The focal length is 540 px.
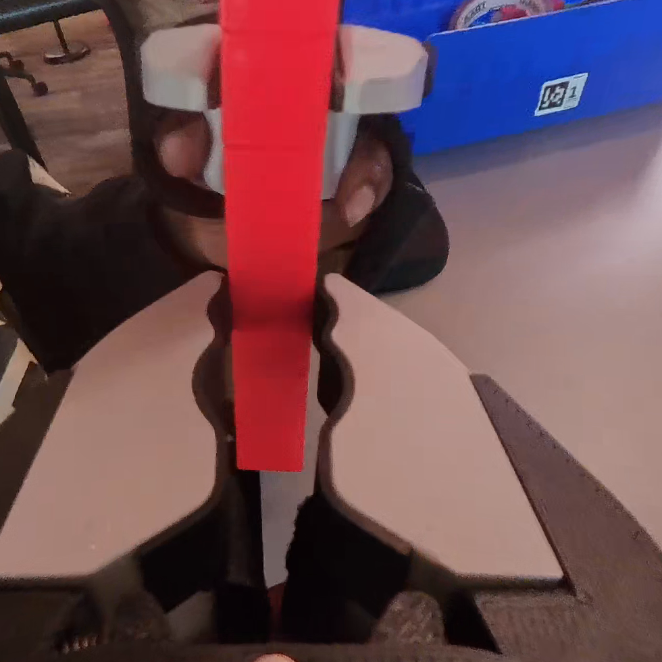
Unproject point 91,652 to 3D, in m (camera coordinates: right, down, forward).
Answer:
(-0.023, 0.031, 0.051)

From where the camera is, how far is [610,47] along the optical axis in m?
0.451

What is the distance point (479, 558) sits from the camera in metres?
0.069

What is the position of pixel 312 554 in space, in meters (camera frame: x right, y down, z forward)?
(-0.011, 0.099, 0.247)

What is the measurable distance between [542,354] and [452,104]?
226 mm

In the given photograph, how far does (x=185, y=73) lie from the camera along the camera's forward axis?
0.100 meters

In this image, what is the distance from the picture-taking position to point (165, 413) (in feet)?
0.274

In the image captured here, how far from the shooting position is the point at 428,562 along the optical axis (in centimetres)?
6.8

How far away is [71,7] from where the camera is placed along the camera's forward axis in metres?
0.468

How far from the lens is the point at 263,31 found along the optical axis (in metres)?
0.089

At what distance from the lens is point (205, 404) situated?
0.301ft

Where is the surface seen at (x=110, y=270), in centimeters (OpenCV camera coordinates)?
(-13.4, -3.7, 31.1)

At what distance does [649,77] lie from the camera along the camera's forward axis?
1.616 feet

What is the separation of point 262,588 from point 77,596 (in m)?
0.199
